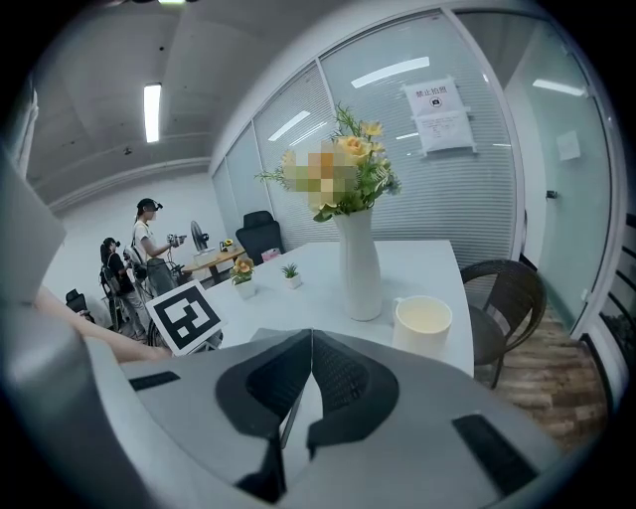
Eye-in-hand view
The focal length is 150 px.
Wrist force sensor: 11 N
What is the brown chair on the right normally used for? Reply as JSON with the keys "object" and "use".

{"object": "chair", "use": "sitting on"}

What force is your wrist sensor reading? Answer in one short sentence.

My wrist force sensor reads 11 N.

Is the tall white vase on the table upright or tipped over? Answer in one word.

Upright

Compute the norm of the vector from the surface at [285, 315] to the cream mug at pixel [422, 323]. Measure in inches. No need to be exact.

It's about 13 in.

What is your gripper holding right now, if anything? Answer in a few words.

Nothing.

